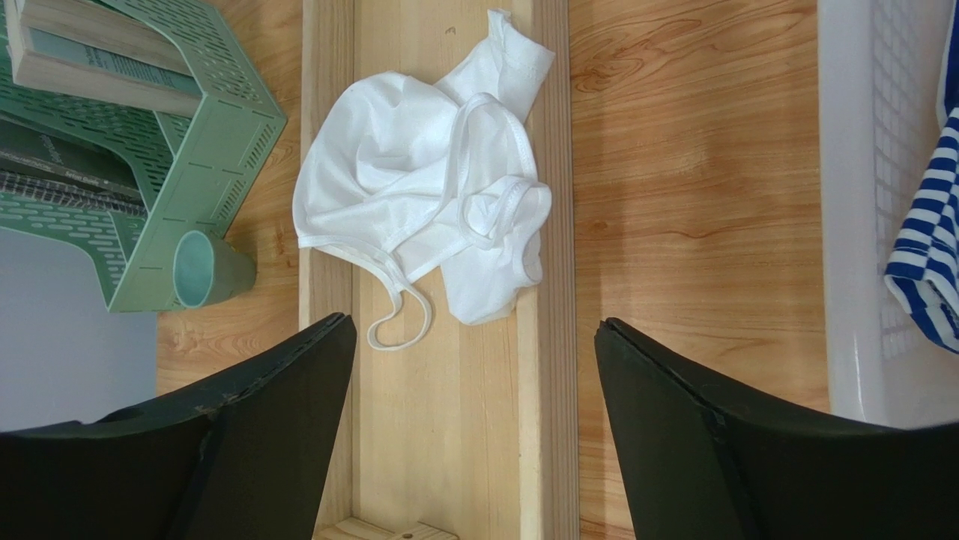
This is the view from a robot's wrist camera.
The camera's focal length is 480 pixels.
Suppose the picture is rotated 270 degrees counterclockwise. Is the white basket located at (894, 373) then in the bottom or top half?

Bottom

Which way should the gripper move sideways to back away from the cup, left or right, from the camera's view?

Right

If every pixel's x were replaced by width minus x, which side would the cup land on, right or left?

Right

